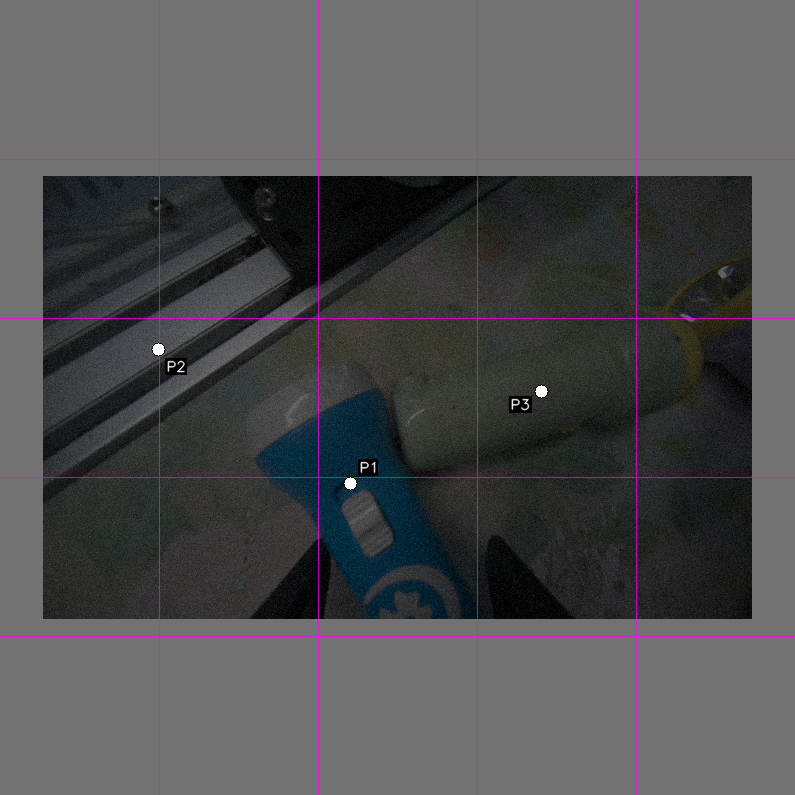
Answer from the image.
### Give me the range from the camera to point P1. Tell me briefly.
About 8 cm.

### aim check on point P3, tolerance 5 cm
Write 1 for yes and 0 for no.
0

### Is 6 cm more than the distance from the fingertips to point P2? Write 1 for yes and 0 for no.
0

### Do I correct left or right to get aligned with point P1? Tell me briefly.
Looks like left.

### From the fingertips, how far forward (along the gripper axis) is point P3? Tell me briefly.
3 cm in the pointing direction.

